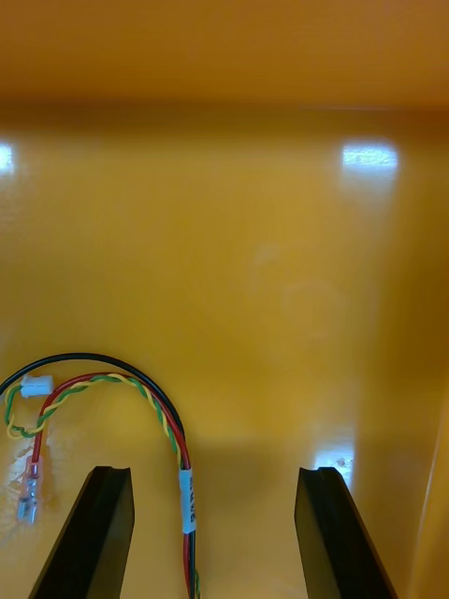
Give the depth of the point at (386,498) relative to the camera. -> 13.0 centimeters.
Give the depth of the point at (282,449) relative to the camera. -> 12.3 centimeters.
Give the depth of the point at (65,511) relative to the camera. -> 12.7 centimeters.
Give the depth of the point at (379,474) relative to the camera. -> 12.7 centimeters.
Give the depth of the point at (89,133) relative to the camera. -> 9.7 centimeters.
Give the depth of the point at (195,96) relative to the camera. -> 9.3 centimeters.
